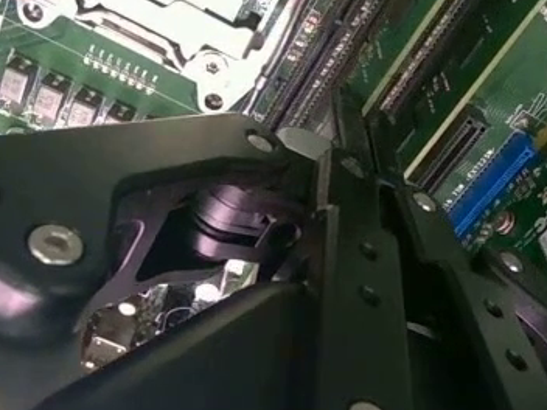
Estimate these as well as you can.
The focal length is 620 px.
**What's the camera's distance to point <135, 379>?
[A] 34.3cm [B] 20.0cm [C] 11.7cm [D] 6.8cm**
D

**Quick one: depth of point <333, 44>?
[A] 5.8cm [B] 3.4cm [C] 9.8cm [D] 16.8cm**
D

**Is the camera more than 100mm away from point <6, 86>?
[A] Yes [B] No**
A

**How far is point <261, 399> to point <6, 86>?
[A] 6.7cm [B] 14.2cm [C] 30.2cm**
B

